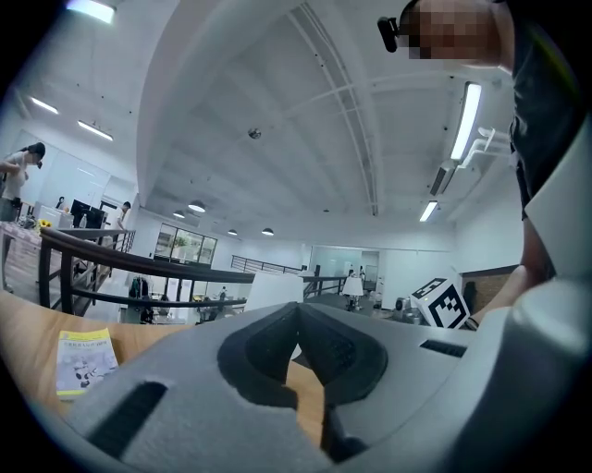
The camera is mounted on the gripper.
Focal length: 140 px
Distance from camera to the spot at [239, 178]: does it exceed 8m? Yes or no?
No.

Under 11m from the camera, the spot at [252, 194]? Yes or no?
Yes.

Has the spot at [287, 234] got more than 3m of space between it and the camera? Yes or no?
Yes.

